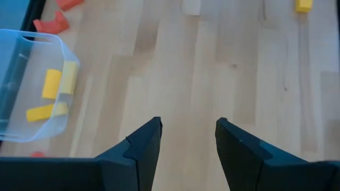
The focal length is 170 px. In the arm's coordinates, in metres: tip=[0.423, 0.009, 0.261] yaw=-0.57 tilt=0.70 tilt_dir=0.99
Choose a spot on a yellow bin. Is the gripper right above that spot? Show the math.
Yellow bin: pixel (32, 96)
Spot straight below the gripper: (176, 150)
Error right in the image ≈ -0.323 m
Error up in the image ≈ 0.116 m
Image right, in the arm's axes = (cos(yaw), sin(yaw)) = (cos(-0.57), sin(-0.57)) = (0.842, -0.540)
Image up, in the arm's axes = (-sin(yaw), cos(yaw)) = (0.540, 0.842)
Move = error right · image right + error up · image up = -0.323 · (0.842, -0.540) + 0.116 · (0.540, 0.842) = (-0.209, 0.272) m
Goal = tip + move = (0.423, 0.009) + (-0.209, 0.272) = (0.214, 0.281) m
Distance to move = √((-0.209)² + 0.272²) = 0.343 m
Lined up (within 0.02 m)? 0.343 ≥ 0.02, so no
